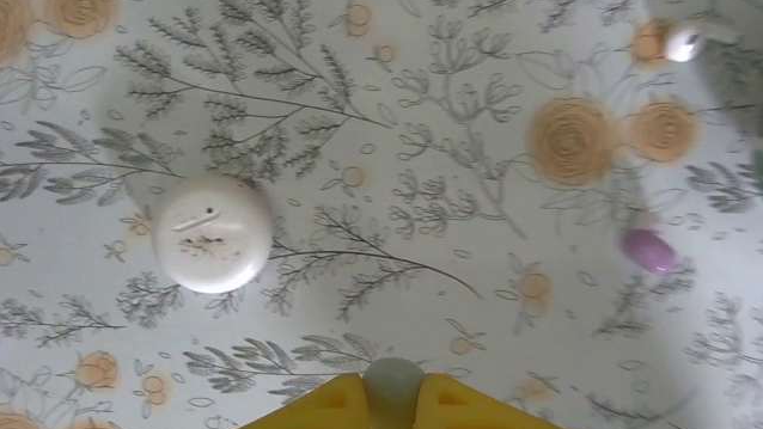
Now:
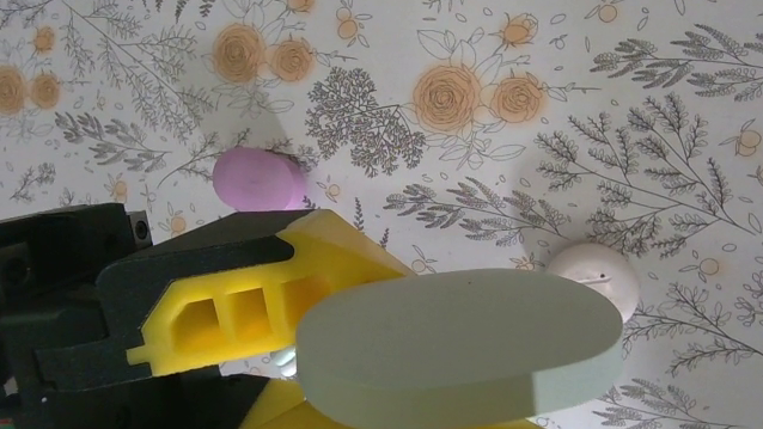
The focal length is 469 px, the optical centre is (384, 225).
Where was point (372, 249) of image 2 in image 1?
out of view
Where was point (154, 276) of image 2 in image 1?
moved
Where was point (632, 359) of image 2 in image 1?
[295, 312]
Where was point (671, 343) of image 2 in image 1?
[334, 281]
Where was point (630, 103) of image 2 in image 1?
out of view
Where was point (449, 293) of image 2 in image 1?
moved
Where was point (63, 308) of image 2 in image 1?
out of view
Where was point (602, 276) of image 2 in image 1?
[209, 212]
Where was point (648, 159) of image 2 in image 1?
[255, 58]
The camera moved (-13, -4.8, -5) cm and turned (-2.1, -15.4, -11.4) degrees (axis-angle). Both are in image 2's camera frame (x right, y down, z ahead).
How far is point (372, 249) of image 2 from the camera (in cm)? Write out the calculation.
Match in image 1: out of view, so can't triangulate
Depth by eye: about 11.6 cm
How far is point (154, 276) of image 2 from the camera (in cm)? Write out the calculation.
Match in image 1: it moved, so can't triangulate
Depth by eye: about 9.2 cm
